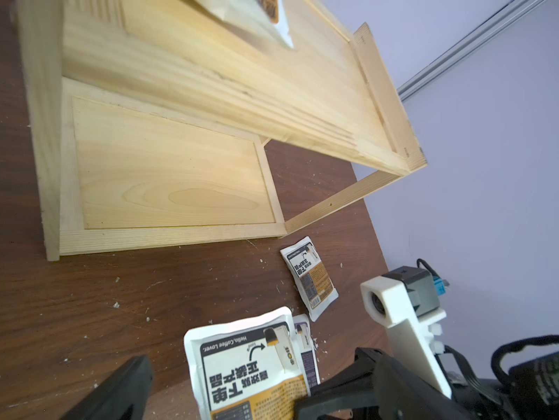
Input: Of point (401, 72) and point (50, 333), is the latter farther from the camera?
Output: No
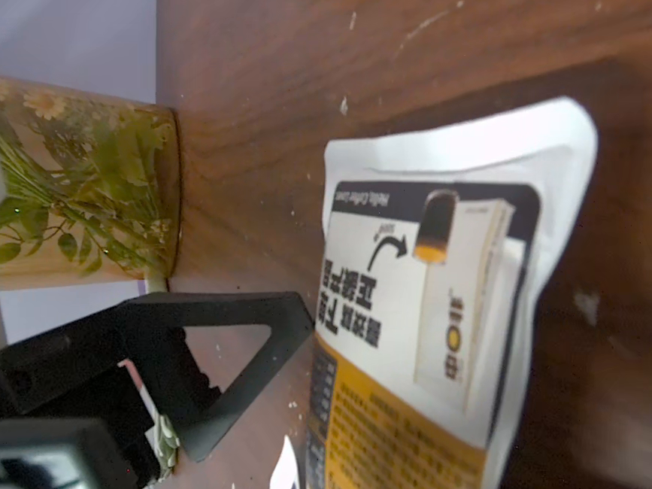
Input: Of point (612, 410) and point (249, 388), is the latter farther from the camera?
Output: Yes
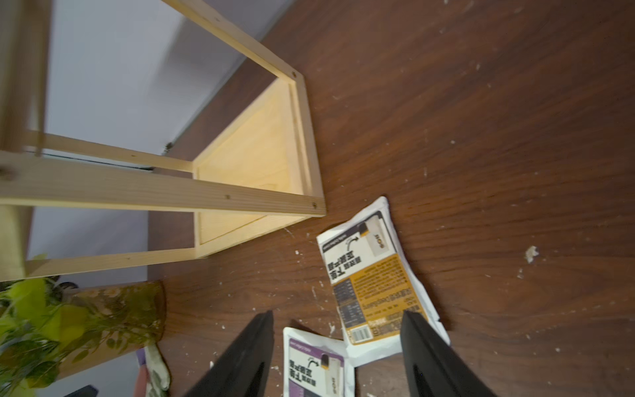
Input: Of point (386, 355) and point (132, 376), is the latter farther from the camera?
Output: Yes
